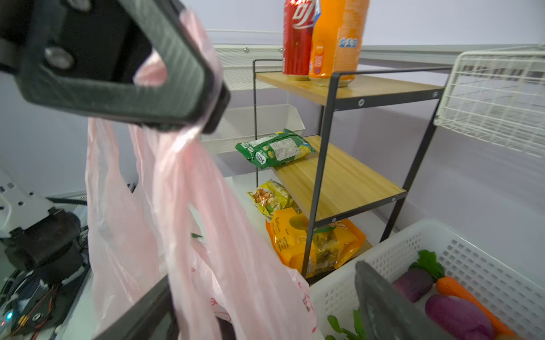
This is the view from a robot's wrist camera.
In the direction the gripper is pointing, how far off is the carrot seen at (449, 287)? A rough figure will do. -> 15 centimetres
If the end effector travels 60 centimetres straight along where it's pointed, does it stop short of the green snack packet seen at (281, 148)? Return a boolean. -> false
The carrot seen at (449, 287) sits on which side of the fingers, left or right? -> right
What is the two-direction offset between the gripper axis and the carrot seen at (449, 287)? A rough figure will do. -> right 33 centimetres, then down 25 centimetres
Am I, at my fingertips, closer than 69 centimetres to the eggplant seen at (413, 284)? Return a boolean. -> true
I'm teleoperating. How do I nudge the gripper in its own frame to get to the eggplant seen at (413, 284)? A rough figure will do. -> right 26 centimetres, then down 25 centimetres, then forward 15 centimetres
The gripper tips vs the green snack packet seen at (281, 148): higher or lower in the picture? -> lower
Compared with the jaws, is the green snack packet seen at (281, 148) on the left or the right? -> right
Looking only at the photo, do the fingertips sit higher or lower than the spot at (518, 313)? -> higher
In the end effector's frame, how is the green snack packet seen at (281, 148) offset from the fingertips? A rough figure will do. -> right 3 centimetres, then down 8 centimetres, then forward 34 centimetres
